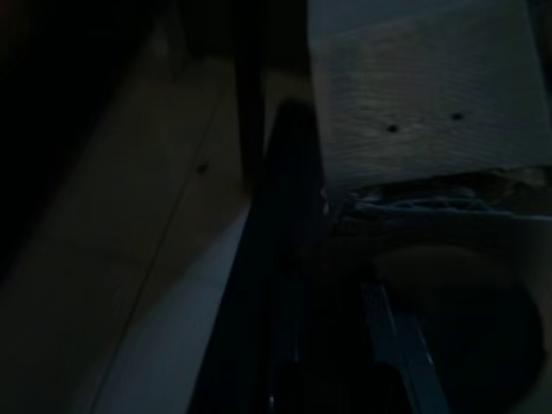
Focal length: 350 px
* **camera depth of the surface at column 483, row 200:** 7.8 cm
* **d(the surface at column 483, row 200, the surface at column 475, row 78):** 2.8 cm
* **est. distance the surface at column 417, row 158 to the surface at column 385, row 279:** 3.3 cm
* **the surface at column 417, row 158 camera range:** 8.3 cm
